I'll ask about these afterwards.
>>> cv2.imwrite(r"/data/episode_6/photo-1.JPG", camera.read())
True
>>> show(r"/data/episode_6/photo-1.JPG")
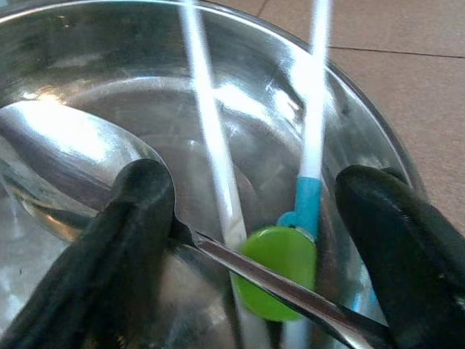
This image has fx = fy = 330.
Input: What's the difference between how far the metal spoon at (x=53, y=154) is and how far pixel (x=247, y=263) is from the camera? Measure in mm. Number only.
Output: 32
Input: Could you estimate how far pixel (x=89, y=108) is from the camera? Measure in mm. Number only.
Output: 144
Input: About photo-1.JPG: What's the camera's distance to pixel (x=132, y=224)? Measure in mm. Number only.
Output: 70
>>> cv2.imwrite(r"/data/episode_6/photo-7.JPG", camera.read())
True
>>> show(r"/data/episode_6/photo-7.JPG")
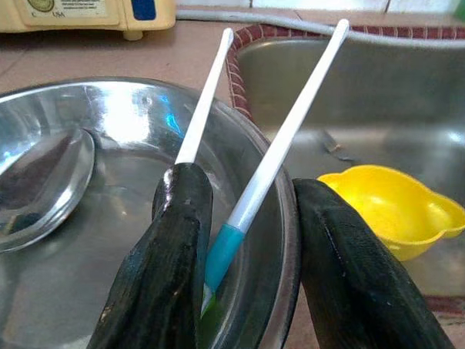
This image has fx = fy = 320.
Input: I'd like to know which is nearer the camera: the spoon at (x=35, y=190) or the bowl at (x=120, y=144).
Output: spoon
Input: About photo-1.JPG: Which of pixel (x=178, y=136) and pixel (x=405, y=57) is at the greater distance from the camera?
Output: pixel (x=405, y=57)
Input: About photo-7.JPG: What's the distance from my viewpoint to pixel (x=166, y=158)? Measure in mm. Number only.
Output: 165
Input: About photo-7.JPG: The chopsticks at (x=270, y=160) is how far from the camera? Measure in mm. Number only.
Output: 102
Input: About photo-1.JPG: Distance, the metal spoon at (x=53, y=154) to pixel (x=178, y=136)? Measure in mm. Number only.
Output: 50
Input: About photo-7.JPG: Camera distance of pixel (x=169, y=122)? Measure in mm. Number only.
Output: 160
